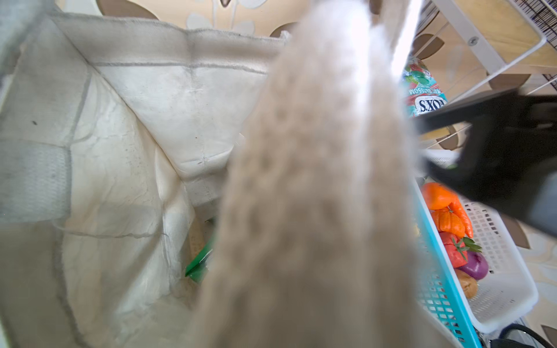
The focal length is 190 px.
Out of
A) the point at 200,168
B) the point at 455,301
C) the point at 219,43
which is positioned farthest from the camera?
the point at 455,301

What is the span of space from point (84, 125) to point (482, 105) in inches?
9.25

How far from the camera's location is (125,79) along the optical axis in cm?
13.6

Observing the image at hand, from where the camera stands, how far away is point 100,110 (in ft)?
0.422

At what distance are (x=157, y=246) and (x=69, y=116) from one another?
135mm

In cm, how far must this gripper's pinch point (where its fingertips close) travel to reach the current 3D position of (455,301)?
44.3

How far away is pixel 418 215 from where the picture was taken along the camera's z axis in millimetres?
403

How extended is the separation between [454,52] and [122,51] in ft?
2.571

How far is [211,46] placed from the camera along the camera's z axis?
14.1cm

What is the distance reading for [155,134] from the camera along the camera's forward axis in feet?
0.615

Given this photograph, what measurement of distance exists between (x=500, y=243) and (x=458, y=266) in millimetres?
146

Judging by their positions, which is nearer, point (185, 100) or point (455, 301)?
point (185, 100)

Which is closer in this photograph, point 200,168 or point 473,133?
point 473,133

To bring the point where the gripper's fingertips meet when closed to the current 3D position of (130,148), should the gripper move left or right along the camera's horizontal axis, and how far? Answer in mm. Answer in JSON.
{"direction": "left", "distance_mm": 119}

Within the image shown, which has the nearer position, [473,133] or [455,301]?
[473,133]

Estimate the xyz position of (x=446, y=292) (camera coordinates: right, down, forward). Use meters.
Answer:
(0.316, 0.207, 0.364)

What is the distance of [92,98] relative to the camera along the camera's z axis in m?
0.123

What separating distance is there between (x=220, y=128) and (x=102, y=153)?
103 millimetres

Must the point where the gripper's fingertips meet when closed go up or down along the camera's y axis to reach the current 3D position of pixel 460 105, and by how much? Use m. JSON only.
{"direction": "up", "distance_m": 0.087}

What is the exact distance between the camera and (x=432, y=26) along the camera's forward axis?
1.921 ft

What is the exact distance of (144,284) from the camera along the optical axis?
174 mm

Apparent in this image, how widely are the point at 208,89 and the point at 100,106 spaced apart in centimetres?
7.4

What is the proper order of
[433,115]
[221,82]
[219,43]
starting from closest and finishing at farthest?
[433,115]
[219,43]
[221,82]

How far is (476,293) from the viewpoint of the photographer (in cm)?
42.8

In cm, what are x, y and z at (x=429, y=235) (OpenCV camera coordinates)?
(29.8, 11.3, 38.1)

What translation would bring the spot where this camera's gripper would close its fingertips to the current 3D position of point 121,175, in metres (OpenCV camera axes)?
(-0.119, -0.050, 0.053)

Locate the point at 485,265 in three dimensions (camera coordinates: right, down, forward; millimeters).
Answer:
(497, 204, 462)
